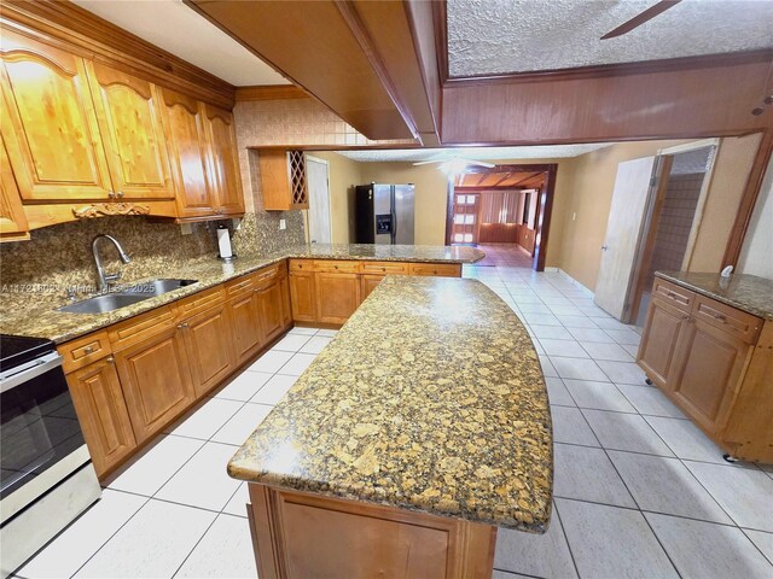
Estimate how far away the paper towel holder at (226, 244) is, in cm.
304.0
